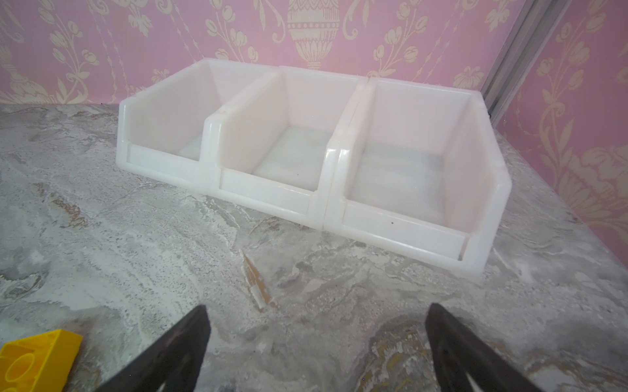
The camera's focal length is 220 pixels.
What's the range from the camera to pixel (379, 233)? Tell me briefly. The camera is separated from pixel (379, 233) by 17.6 centimeters.
Estimate how far from the lens pixel (243, 34) is. Tell me briefly. Measured from the camera, pixel (243, 34) is 35.8 centimeters away.
If I'm looking through this camera, how far away is pixel (202, 357)? Tell me briefly. Pixel (202, 357) is at a depth of 9.0 centimeters.
I want the one farther from the camera, pixel (238, 139) or pixel (468, 20). Tell me briefly. Of pixel (238, 139) and pixel (468, 20), the camera is farther from pixel (468, 20).
What is the distance between the camera and pixel (72, 252)? Tell me briefly. Measured from the camera, pixel (72, 252) is 20.5 centimeters away.
depth from camera for pixel (146, 158)
Tell me briefly. The depth of pixel (146, 158) is 23.1 centimeters.
